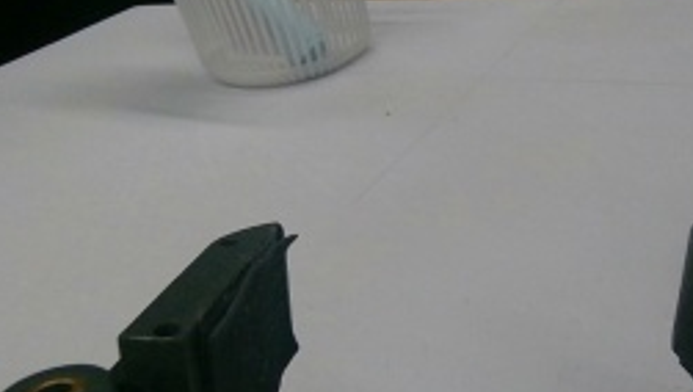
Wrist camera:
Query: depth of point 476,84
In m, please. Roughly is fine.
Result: 0.34 m
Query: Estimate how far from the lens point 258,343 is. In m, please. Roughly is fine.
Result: 0.09 m
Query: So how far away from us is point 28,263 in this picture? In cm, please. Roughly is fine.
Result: 30 cm
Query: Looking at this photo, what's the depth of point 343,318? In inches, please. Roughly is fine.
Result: 8 in
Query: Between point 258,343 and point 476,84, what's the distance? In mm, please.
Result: 285 mm
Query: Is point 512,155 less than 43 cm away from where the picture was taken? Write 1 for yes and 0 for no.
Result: 1
